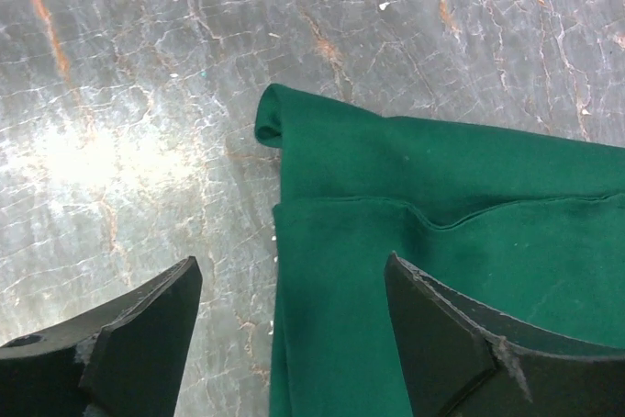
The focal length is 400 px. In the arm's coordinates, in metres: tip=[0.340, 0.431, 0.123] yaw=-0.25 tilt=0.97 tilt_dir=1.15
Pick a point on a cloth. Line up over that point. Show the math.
Cloth: pixel (540, 219)
Going straight down, the gripper lands at: (252, 258)
Gap right in the picture ≈ 0.150 m
Gap up in the picture ≈ 0.022 m
Picture right, in the arm's axes = (cos(yaw), sin(yaw)) = (cos(-0.25), sin(-0.25)) = (0.969, -0.247)
Picture up, in the arm's axes = (-sin(yaw), cos(yaw)) = (0.247, 0.969)
Move = gap right × picture right + gap up × picture up = 0.150 × (0.969, -0.247) + 0.022 × (0.247, 0.969) = (0.151, -0.016) m
Goal = tip + move = (0.340, 0.431) + (0.151, -0.016) = (0.491, 0.415) m
Distance to move = √(0.151² + (-0.016)²) = 0.152 m
Already lined up (within 0.02 m)? 0.152 ≥ 0.02, so no
